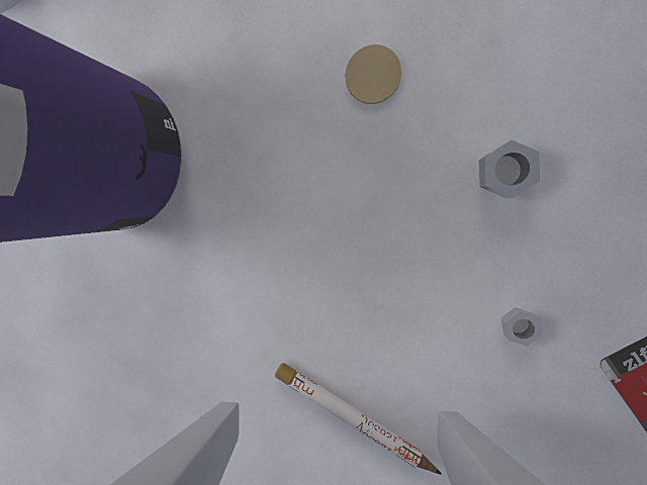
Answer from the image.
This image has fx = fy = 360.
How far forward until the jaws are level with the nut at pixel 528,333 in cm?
Approx. 1.1 centimeters.
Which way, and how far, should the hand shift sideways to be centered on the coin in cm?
1.5 centimeters to the right.
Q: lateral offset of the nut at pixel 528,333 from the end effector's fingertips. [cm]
7.9 centimeters to the right.
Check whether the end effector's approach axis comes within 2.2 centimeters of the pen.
Yes.
